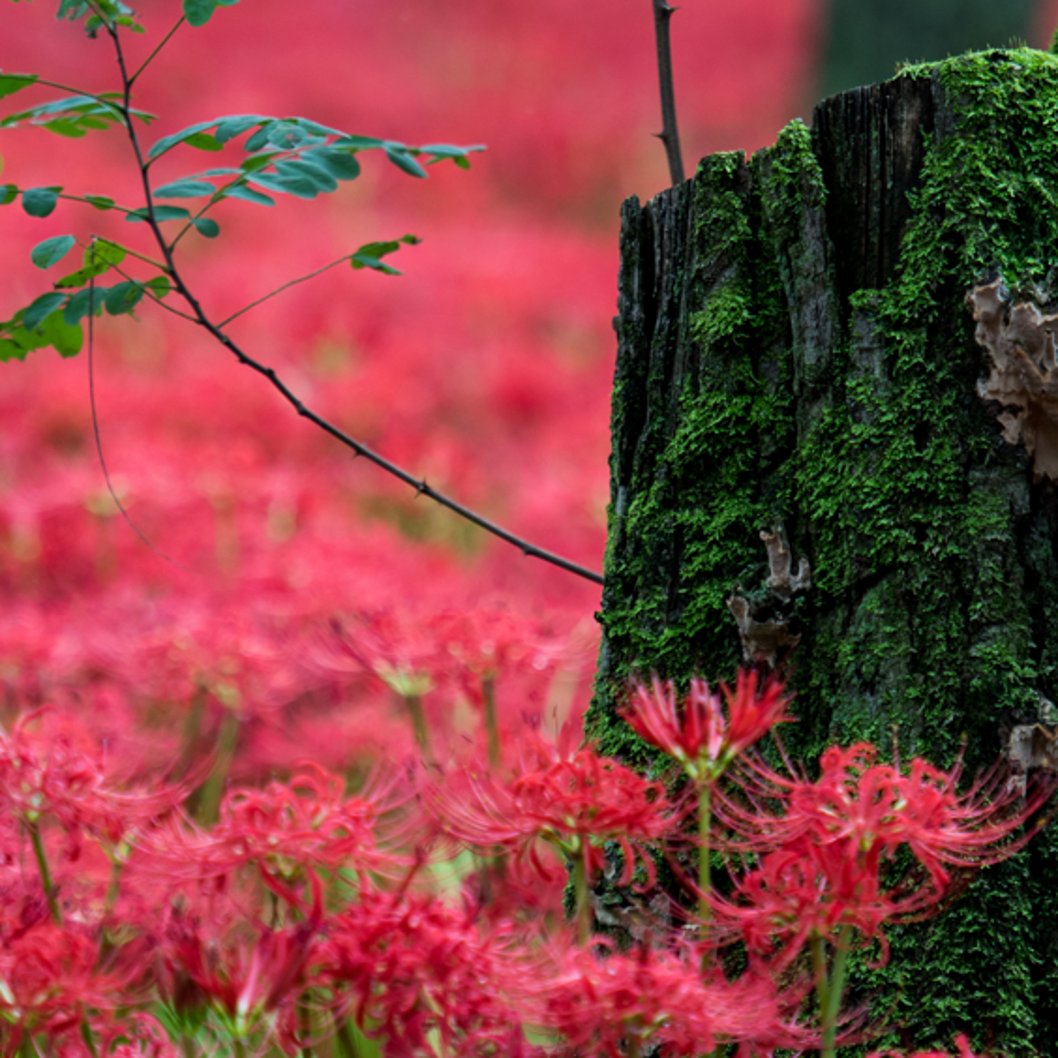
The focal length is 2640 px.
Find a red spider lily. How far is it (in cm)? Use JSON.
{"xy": [884, 815], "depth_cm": 112.9}
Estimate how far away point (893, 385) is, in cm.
136.8
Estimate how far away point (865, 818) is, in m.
1.132
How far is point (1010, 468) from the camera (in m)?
1.348
